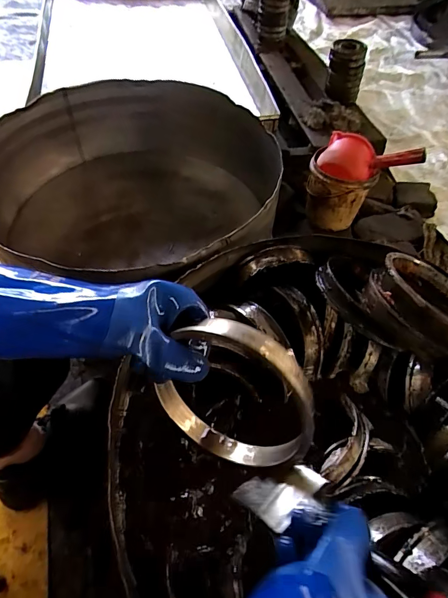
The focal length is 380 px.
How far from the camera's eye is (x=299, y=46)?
5.021 ft

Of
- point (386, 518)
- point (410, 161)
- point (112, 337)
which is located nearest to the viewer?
point (112, 337)

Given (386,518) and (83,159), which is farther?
(83,159)

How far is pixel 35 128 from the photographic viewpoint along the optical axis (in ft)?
2.815

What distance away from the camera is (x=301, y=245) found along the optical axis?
2.001 ft

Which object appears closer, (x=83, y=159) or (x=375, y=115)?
(x=83, y=159)

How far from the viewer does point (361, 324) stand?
49.8 cm

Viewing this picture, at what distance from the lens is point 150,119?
3.193 feet

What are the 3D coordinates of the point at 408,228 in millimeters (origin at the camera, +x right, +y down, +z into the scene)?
(526, -200, 1088)

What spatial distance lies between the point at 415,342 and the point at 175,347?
0.287m

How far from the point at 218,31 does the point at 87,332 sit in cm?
187.6

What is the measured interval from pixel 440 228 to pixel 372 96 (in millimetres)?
782

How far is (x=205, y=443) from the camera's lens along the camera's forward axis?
441 mm

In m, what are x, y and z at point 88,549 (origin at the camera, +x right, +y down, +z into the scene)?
(-0.237, 0.437, 0.666)

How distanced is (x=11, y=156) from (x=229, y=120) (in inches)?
19.36

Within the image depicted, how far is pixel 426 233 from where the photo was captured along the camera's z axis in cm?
106.7

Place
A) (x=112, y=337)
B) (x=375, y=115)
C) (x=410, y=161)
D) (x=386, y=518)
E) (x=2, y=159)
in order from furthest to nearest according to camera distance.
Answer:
(x=375, y=115)
(x=410, y=161)
(x=2, y=159)
(x=386, y=518)
(x=112, y=337)

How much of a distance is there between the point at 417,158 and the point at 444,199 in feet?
1.321

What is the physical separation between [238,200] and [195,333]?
678mm

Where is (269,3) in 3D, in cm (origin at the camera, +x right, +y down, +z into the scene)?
(17.0, -111.7, 144.3)

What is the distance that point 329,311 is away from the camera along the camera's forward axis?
0.542 meters

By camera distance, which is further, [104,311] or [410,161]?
[410,161]

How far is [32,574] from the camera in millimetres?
646
